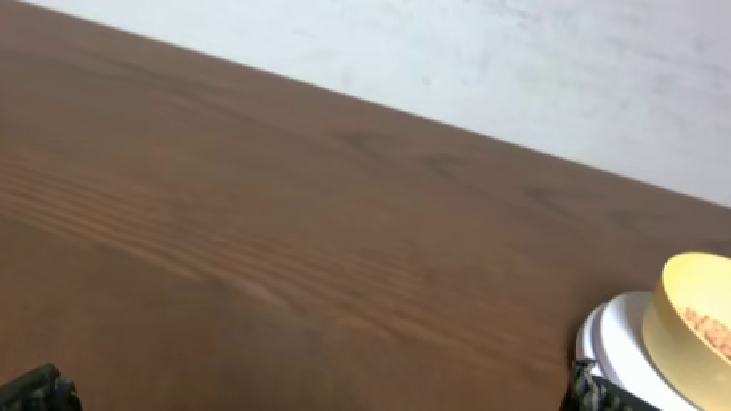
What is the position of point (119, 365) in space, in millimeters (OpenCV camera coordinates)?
(-135, 87, 272)

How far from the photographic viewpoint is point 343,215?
1.429 feet

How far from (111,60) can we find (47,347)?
377 millimetres

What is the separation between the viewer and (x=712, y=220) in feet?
2.033

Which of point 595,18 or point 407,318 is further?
point 595,18

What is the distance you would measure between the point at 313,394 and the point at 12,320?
175 mm

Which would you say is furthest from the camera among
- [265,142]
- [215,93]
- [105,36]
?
[105,36]

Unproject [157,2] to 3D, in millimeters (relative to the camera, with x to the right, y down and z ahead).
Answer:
(-241, -235, 589)

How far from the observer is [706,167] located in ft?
2.070

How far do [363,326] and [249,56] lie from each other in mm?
395

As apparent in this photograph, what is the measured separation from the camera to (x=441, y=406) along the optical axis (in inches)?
12.26

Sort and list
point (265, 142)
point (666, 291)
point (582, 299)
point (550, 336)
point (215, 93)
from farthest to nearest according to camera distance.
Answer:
1. point (215, 93)
2. point (265, 142)
3. point (582, 299)
4. point (550, 336)
5. point (666, 291)

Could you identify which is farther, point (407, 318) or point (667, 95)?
point (667, 95)

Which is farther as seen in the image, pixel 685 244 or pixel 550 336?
pixel 685 244

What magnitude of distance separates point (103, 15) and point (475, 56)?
43.8 centimetres

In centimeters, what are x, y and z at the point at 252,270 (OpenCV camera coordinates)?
(-7.9, 4.5, 35.7)

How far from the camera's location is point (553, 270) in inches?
17.99

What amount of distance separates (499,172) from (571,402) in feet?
1.603

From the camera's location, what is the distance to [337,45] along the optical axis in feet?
1.955

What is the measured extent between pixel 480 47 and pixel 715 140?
0.936 ft

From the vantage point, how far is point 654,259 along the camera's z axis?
517 mm

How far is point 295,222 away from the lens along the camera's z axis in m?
0.413

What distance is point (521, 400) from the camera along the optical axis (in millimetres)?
332
